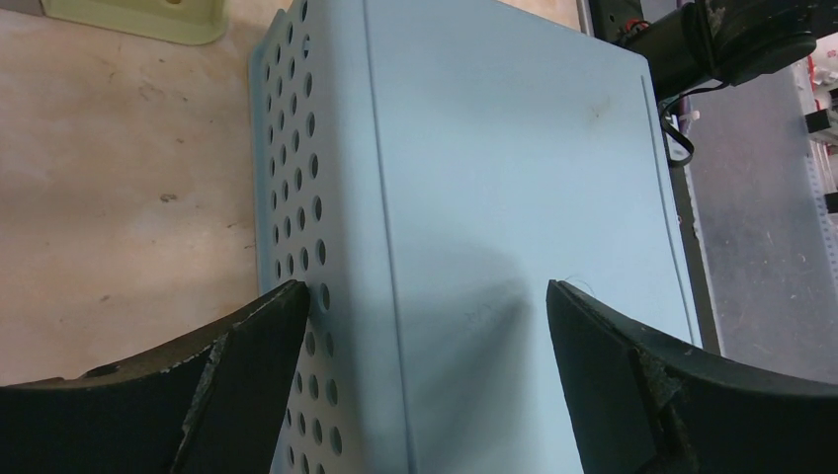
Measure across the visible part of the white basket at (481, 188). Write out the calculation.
True span ≈ 20.0 cm
Edge pixels: (258, 244), (676, 226)
Span in the image = √((676 - 258)² + (244 - 226)²) = 418 px
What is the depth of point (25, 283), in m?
0.15
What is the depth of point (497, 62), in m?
0.17
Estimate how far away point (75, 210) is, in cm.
15.8
